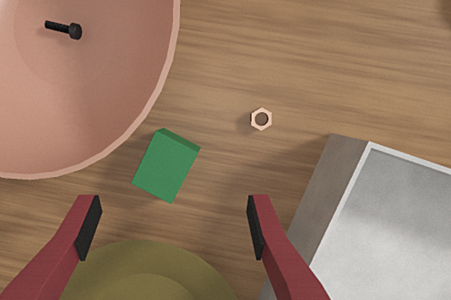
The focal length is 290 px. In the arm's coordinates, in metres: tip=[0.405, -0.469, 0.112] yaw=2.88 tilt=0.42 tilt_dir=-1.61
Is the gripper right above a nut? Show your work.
Nut: pixel (267, 122)
Going straight down, the gripper lands at: (187, 177)
Error right in the image ≈ 0.053 m
Error up in the image ≈ 0.039 m
Image right, in the arm's axes = (cos(yaw), sin(yaw)) = (cos(2.88), sin(2.88)) = (-0.966, 0.259)
Image up, in the arm's axes = (-sin(yaw), cos(yaw)) = (-0.259, -0.966)
Move = error right × image right + error up × image up = 0.053 × (-0.966, 0.259) + 0.039 × (-0.259, -0.966) = (-0.061, -0.024) m
Target = tip + move = (0.405, -0.469) + (-0.061, -0.024) = (0.344, -0.493) m
Distance to move = √((-0.061)² + (-0.024)²) = 0.066 m
Lined up (within 0.02 m)? 0.066 ≥ 0.02, so no
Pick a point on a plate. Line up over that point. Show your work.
Plate: pixel (147, 297)
Going straight down, the gripper lands at: (187, 177)
Error right in the image ≈ -0.031 m
Error up in the image ≈ -0.096 m
Image right, in the arm's axes = (cos(yaw), sin(yaw)) = (cos(2.88), sin(2.88)) = (-0.966, 0.259)
Image up, in the arm's axes = (-sin(yaw), cos(yaw)) = (-0.259, -0.966)
Move = error right × image right + error up × image up = -0.031 × (-0.966, 0.259) + (-0.096) × (-0.259, -0.966) = (0.055, 0.085) m
Target = tip + move = (0.405, -0.469) + (0.055, 0.085) = (0.460, -0.384) m
Distance to move = √(0.055² + 0.085²) = 0.101 m
Lined up before moving (within 0.02 m)? 0.101 ≥ 0.02, so no
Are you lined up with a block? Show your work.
Block: pixel (165, 164)
Going straight down, the gripper lands at: (187, 177)
Error right in the image ≈ -0.011 m
Error up in the image ≈ 0.014 m
Image right, in the arm's axes = (cos(yaw), sin(yaw)) = (cos(2.88), sin(2.88)) = (-0.966, 0.259)
Image up, in the arm's axes = (-sin(yaw), cos(yaw)) = (-0.259, -0.966)
Move = error right × image right + error up × image up = -0.011 × (-0.966, 0.259) + 0.014 × (-0.259, -0.966) = (0.007, -0.016) m
Target = tip + move = (0.405, -0.469) + (0.007, -0.016) = (0.412, -0.485) m
Distance to move = √(0.007² + (-0.016)²) = 0.017 m
Lined up (within 0.02 m)? 0.017 < 0.02, so yes
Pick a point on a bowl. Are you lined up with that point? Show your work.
Bowl: pixel (40, 75)
Going straight down, the gripper lands at: (187, 177)
Error right in the image ≈ -0.100 m
Error up in the image ≈ 0.069 m
Image right, in the arm's axes = (cos(yaw), sin(yaw)) = (cos(2.88), sin(2.88)) = (-0.966, 0.259)
Image up, in the arm's axes = (-sin(yaw), cos(yaw)) = (-0.259, -0.966)
Move = error right × image right + error up × image up = -0.100 × (-0.966, 0.259) + 0.069 × (-0.259, -0.966) = (0.079, -0.093) m
Target = tip + move = (0.405, -0.469) + (0.079, -0.093) = (0.484, -0.562) m
Distance to move = √(0.079² + (-0.093)²) = 0.122 m
Lined up (within 0.02 m)? 0.122 ≥ 0.02, so no
